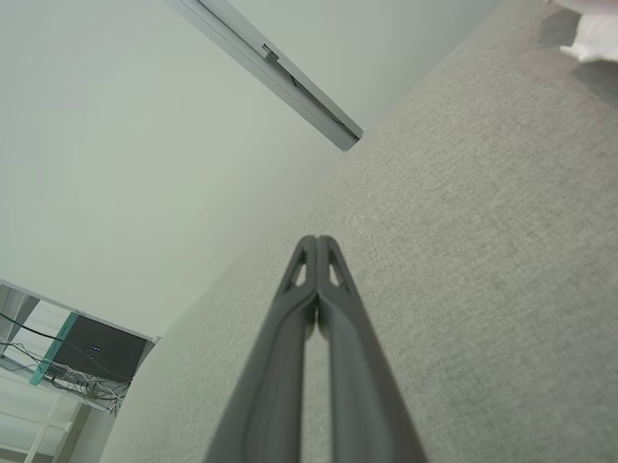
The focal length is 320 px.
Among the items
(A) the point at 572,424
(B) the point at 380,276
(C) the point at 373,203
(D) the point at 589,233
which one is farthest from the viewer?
(C) the point at 373,203

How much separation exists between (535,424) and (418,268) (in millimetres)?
94

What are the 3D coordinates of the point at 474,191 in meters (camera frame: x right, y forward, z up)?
(0.100, 0.186, 0.024)

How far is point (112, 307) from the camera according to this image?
1058mm

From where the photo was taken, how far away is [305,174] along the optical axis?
2.417ft

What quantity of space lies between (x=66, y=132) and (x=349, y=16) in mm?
633

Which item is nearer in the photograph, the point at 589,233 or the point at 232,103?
the point at 589,233

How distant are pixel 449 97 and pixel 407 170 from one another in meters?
0.079

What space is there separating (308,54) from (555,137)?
20.28 inches

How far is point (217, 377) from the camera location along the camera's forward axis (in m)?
0.326

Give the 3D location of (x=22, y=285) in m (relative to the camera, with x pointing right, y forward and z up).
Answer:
(-0.883, 0.972, -0.166)

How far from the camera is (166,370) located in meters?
0.493

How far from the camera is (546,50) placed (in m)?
0.200

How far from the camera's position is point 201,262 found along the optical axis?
92.1 cm

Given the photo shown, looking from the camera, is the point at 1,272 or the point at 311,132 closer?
the point at 311,132

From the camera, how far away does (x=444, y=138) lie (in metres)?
0.237

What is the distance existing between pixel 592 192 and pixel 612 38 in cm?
7.0

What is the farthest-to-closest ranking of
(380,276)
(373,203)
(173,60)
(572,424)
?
(173,60) → (373,203) → (380,276) → (572,424)

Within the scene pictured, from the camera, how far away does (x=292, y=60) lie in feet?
1.916

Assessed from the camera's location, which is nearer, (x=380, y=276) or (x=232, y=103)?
(x=380, y=276)

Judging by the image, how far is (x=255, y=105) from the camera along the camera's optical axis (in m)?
0.641

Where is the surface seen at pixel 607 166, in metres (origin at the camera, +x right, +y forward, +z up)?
(0.137, 0.135, 0.030)

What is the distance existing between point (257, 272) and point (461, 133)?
0.905ft
